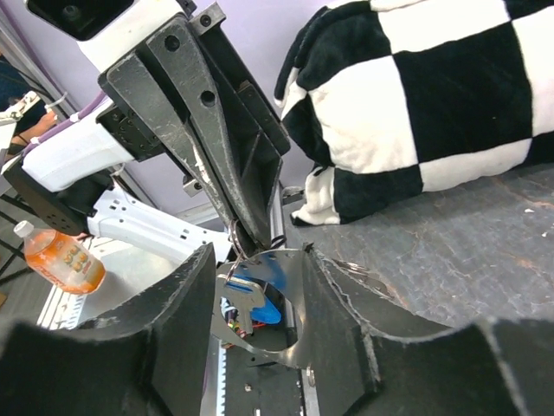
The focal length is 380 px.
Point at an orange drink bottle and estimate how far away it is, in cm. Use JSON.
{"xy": [61, 260], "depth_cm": 74.2}
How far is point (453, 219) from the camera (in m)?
0.596
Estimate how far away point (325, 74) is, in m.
0.548
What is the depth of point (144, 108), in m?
0.196
